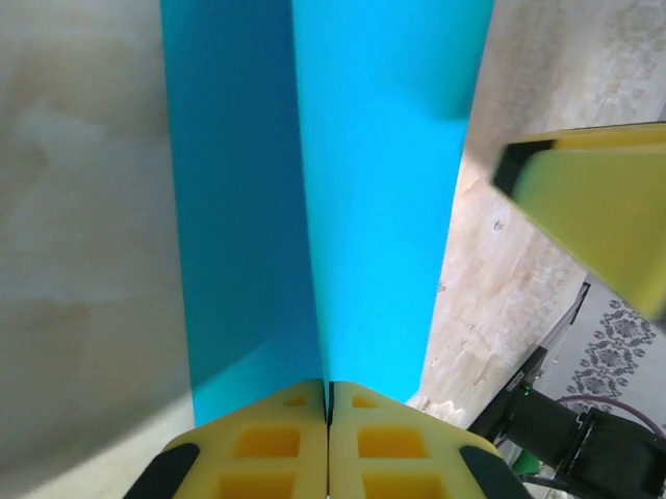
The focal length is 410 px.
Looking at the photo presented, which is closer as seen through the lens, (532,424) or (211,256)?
(211,256)

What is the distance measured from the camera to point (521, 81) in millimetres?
160

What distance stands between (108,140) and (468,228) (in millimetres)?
151

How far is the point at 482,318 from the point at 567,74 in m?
0.14

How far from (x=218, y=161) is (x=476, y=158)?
0.380ft

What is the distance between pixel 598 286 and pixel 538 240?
18.16 inches

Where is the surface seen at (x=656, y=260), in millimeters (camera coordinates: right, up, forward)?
(67, -1, 82)

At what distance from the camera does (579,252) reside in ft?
0.30

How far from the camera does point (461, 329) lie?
23.0 cm

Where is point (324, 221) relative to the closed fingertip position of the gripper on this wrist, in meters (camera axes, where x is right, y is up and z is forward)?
(-0.001, 0.042, 0.004)

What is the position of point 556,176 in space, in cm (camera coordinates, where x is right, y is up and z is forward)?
(5.4, 1.8, 9.6)

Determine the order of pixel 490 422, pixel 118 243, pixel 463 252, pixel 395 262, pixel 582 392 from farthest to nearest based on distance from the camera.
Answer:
pixel 582 392 → pixel 490 422 → pixel 463 252 → pixel 395 262 → pixel 118 243

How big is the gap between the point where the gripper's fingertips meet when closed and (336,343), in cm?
2.8

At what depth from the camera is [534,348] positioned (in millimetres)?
479

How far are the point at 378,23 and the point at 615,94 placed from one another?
0.28 metres

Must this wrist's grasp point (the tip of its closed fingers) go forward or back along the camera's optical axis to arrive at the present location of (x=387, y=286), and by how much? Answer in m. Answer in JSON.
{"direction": "forward", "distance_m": 0.038}

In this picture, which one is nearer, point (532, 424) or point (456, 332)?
point (456, 332)

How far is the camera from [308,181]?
0.292 ft

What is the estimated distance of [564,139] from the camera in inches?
4.88

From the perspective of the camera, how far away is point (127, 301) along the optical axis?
0.07m

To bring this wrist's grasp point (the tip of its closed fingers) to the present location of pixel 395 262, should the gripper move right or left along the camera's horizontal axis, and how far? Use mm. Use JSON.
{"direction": "right", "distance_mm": 21}

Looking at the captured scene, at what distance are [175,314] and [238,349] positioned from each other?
0.02m

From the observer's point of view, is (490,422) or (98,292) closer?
(98,292)

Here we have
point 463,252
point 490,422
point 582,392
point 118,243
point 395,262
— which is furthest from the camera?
point 582,392

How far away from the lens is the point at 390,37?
90 millimetres

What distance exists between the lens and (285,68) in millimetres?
74

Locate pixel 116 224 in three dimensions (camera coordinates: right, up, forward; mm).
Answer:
(-34, 5, 66)
